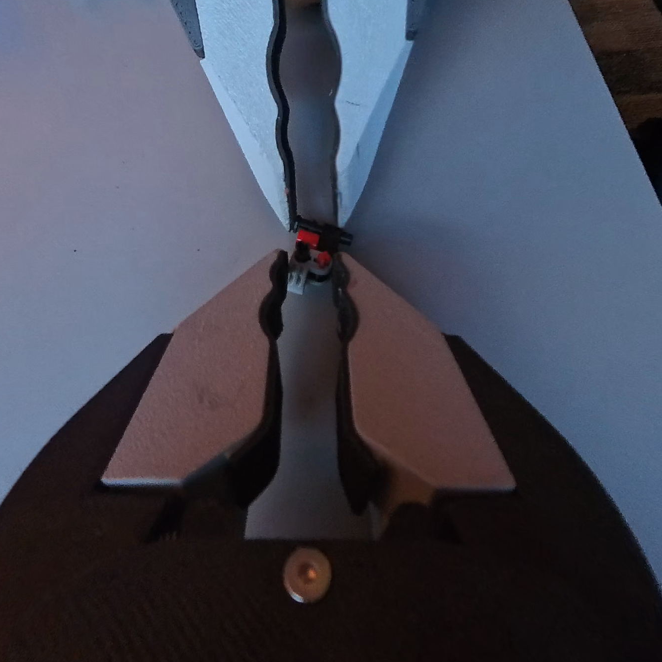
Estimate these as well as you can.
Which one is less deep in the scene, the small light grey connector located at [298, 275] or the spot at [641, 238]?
small light grey connector located at [298, 275]
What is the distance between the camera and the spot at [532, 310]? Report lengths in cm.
16.3
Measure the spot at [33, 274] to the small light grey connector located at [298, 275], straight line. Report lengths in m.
0.111
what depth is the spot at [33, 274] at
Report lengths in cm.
15.6
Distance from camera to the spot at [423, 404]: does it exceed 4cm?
yes
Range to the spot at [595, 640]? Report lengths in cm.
5.0
